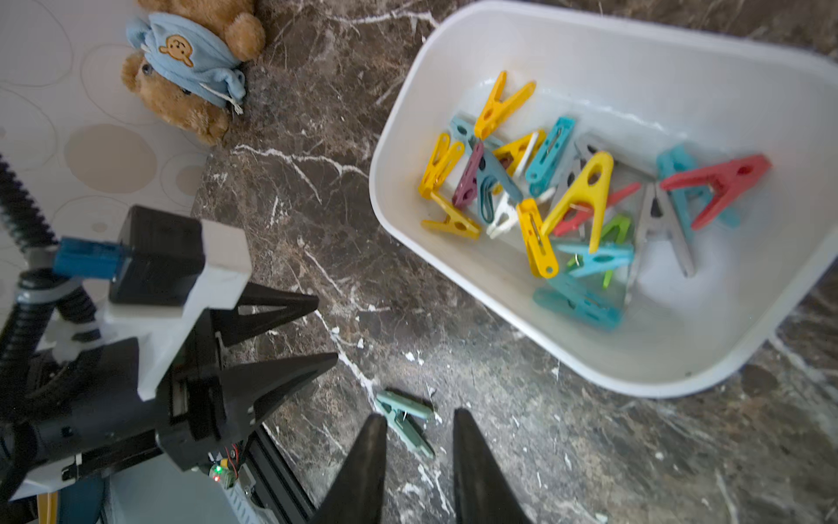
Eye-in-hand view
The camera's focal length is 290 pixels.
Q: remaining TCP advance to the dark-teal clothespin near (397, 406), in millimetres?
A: about 126 mm
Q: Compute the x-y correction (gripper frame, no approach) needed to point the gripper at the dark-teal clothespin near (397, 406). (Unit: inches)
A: left by 0.8 in, down by 5.8 in
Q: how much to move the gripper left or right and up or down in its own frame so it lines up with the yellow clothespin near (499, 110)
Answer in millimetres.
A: right by 63 mm, up by 83 mm
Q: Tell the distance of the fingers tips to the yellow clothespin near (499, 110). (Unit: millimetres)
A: about 222 mm
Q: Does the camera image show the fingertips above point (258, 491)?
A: yes
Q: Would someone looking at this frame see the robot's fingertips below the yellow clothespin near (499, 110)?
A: yes
